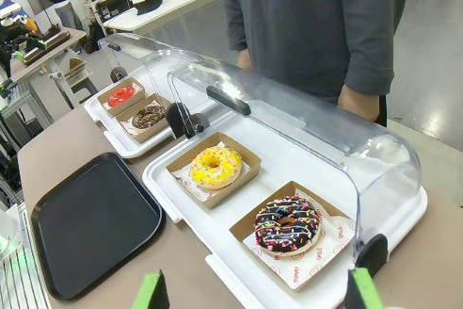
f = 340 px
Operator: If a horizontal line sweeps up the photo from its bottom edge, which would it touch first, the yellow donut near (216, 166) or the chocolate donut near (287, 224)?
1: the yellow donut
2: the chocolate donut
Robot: 2
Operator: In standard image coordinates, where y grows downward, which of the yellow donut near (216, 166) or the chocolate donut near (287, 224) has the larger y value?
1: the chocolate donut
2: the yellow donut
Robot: 1
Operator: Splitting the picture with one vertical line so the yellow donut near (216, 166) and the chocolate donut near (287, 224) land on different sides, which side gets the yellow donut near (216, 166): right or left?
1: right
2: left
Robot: 2
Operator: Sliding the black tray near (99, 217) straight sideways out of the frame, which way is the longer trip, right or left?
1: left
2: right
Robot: 2
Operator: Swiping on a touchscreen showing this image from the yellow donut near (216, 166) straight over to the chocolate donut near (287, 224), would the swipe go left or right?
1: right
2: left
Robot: 1
